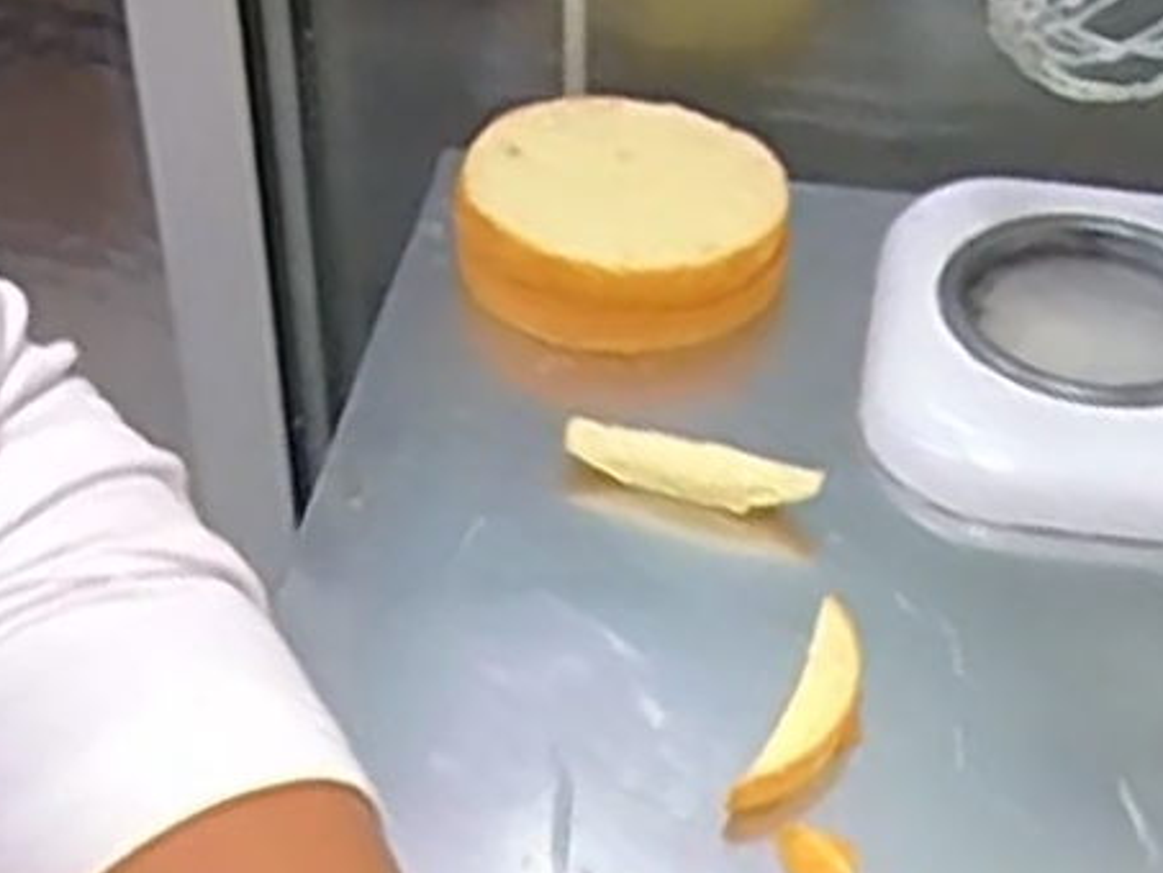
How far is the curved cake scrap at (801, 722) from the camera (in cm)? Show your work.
Opposite edges: (846, 606), (731, 837)
Physical span ≈ 8.8 cm
Span in the image = sqrt((846 - 731)^2 + (837 - 606)^2) = 258 px
Focal length ≈ 1960 px
Distance = focal length * physical span / span in the image = 1960 * 8.8 / 258 = 66.9 cm
